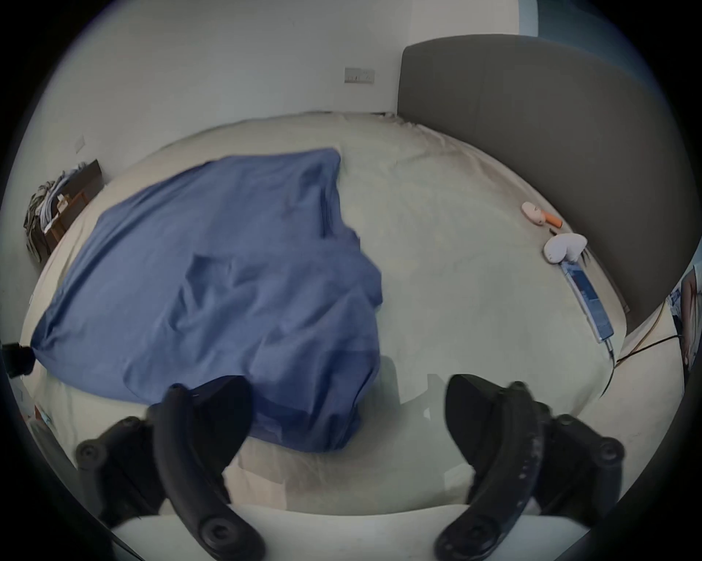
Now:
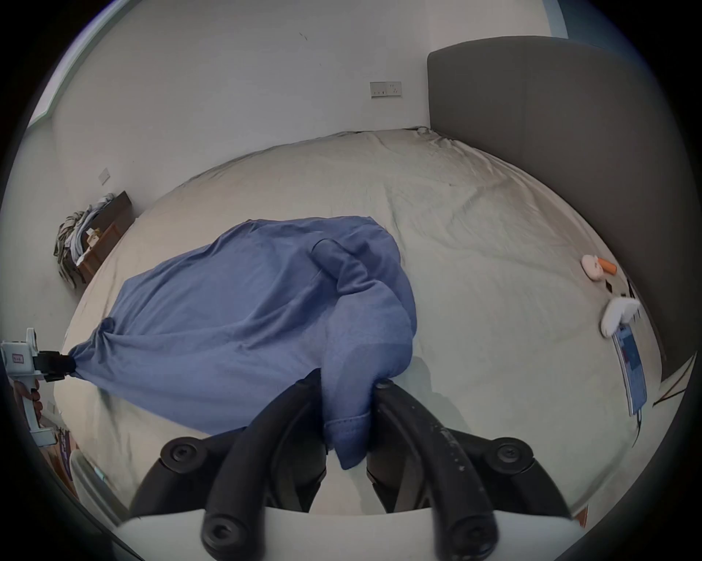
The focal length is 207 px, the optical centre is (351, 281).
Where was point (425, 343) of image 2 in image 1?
[357, 230]
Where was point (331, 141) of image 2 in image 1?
[299, 117]
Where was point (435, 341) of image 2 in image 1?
[367, 229]
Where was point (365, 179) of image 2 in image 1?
[324, 139]
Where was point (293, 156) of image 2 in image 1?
[262, 126]
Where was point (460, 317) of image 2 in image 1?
[392, 217]
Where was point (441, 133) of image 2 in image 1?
[406, 119]
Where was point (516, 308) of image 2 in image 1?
[448, 219]
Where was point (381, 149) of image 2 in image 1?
[344, 123]
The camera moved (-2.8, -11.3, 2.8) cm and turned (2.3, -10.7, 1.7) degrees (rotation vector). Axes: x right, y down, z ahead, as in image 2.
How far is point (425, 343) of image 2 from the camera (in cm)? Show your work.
Match in image 1: (357, 230)
Lens distortion: small
With the camera's turn undone = (357, 230) rotated by (-2.3, 10.7, -1.7) degrees = (395, 237)
Disparity in y = 237 - 343 = -106 px
Pixels from centre = 237 - 281 = -44 px
Depth = (focal length * move down - pixels from centre * move ahead) / disparity = (207 * (-11.3) - (-44) * 2.8) / (-106) = (-2339.1 - (-123.2)) / (-106) = -2215.9 / (-106) = 20.9 cm
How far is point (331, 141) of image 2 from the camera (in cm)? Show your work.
Match in image 1: (299, 117)
Lens distortion: too large to triangulate
Depth: about 87.3 cm
